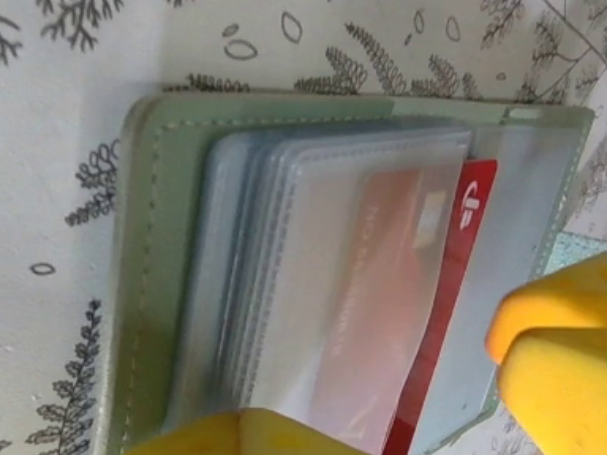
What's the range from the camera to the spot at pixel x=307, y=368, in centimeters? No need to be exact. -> 10 centimeters
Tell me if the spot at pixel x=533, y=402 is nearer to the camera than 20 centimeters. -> Yep
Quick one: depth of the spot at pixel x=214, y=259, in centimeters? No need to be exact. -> 9 centimeters
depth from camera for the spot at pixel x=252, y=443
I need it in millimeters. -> 79 millimeters
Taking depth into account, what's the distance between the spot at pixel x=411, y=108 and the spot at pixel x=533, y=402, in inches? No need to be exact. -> 2 inches
